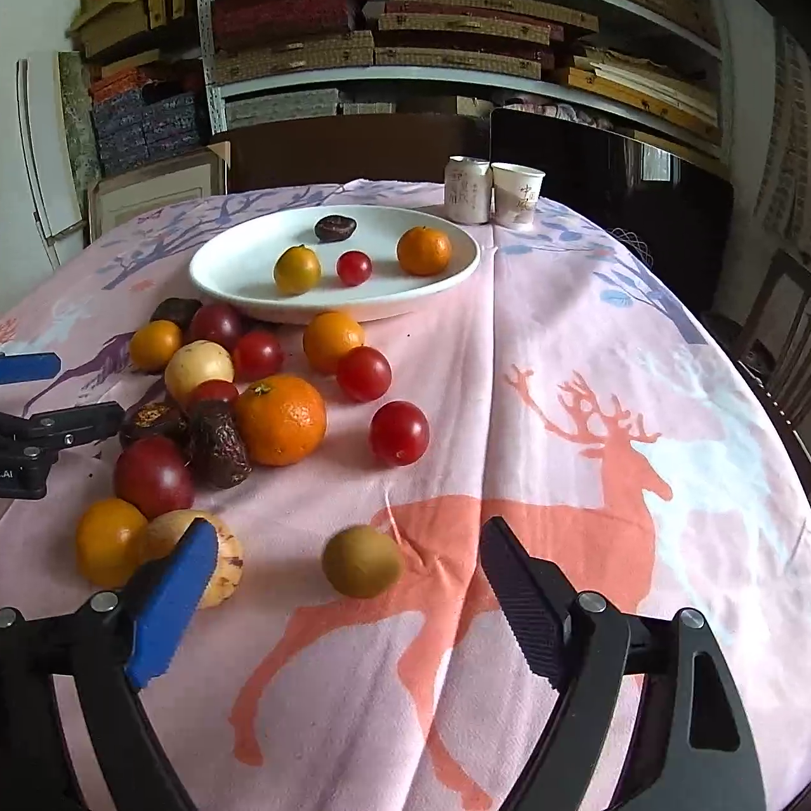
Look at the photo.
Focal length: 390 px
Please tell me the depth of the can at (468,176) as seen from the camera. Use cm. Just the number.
41.2

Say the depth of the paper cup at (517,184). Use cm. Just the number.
39.6

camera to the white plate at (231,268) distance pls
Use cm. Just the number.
34.4

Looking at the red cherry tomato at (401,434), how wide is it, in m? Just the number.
0.027

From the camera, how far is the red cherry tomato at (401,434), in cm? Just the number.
17.3

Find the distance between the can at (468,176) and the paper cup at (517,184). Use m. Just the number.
0.065

